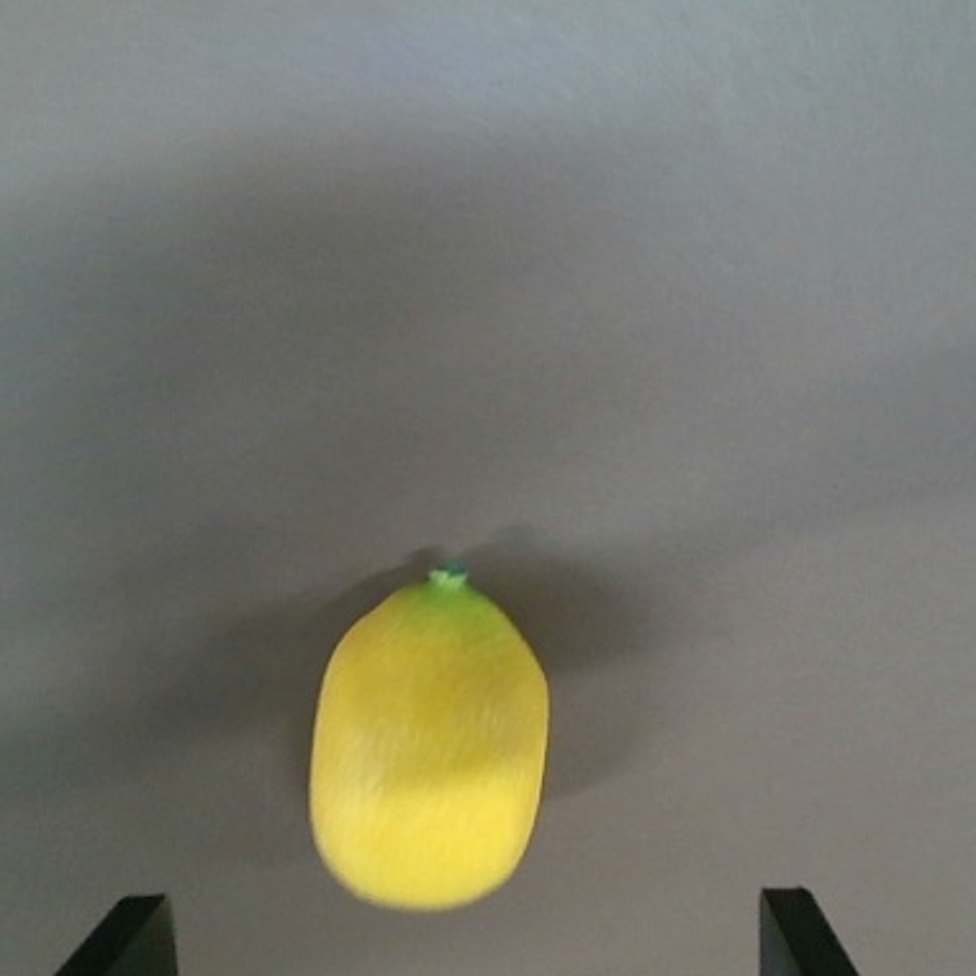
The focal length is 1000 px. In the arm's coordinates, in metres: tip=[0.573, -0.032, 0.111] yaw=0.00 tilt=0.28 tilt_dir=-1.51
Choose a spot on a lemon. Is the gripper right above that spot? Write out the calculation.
Lemon: at (435, 707)
Going straight down, the gripper lands at: (481, 643)
Gap right in the image ≈ -0.011 m
Gap up in the image ≈ -0.009 m
Image right, in the arm's axes = (cos(yaw), sin(yaw)) = (cos(0.00), sin(0.00)) = (1.000, 0.000)
Image up, in the arm's axes = (-sin(yaw), cos(yaw)) = (0.000, 1.000)
Move = gap right × image right + gap up × image up = -0.011 × (1.000, 0.000) + (-0.009) × (0.000, 1.000) = (-0.011, -0.009) m
New position = tip + move = (0.573, -0.032) + (-0.011, -0.009) = (0.562, -0.041) m
Length of the move = √((-0.011)² + (-0.009)²) = 0.014 m
Lined up (within 0.02 m)? 0.014 < 0.02, so yes
